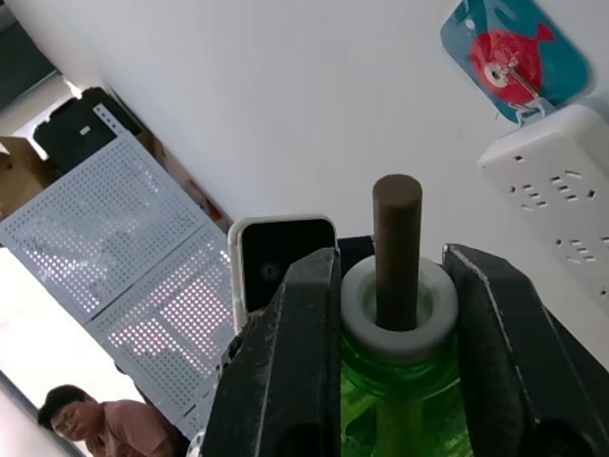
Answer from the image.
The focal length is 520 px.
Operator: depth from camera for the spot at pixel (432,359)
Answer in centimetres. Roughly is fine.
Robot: 9 cm
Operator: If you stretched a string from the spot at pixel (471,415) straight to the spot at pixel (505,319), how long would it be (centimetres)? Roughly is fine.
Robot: 2 cm
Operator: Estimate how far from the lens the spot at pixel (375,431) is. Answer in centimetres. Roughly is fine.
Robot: 9 cm
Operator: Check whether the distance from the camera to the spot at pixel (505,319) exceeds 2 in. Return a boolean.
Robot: true
